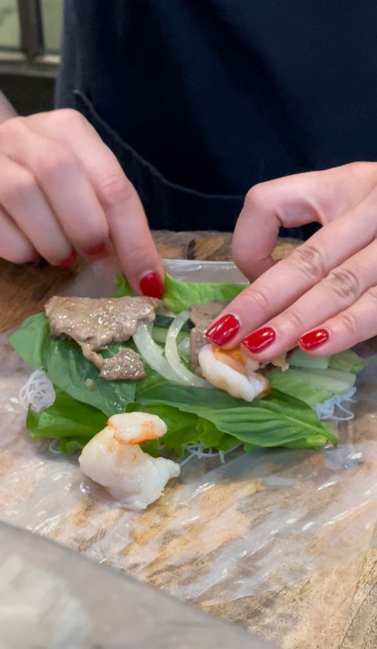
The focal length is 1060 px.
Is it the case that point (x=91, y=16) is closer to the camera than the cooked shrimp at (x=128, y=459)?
nope

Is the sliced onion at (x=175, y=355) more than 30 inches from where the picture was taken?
nope

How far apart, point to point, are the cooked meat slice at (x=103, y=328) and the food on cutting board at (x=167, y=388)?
I get 3.8 centimeters.

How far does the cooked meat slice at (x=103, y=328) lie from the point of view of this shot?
The camera is 46.2 centimeters from the cooked meat slice at (x=103, y=328).

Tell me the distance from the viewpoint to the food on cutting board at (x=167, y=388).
Roughly 45.8 centimeters.

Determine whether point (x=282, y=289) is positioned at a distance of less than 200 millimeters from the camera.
nope

